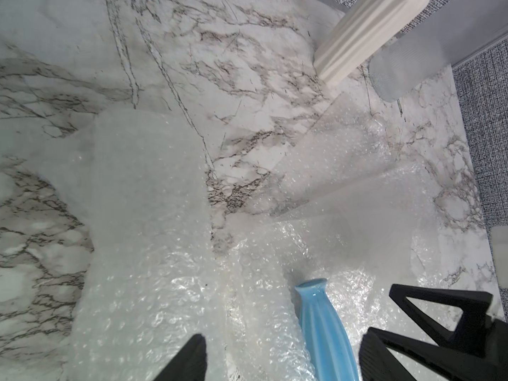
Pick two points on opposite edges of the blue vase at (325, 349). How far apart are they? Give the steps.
True size: about 4.0 cm
Edge pixels: (310, 354), (349, 342)
Size in pixels = sqrt((349 - 310)^2 + (354 - 342)^2) = 41 px
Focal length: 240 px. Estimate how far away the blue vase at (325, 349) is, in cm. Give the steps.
Depth = focal length * true size / size in pixels = 240 * 4.0 / 41 = 23.4 cm
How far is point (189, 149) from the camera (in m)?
0.186
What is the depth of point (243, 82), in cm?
29.4
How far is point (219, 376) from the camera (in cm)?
16.5
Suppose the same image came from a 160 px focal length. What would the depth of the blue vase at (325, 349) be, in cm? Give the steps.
Depth = focal length * true size / size in pixels = 160 * 4.0 / 41 = 15.6 cm
